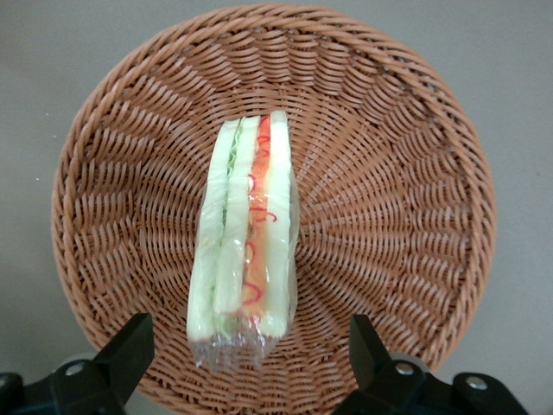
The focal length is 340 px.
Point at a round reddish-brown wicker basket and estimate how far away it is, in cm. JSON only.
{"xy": [389, 172], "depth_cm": 25.1}
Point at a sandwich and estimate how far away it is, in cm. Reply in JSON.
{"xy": [243, 242], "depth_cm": 16.7}
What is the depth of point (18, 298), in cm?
29.1
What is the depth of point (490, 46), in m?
0.252
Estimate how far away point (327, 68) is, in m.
0.224
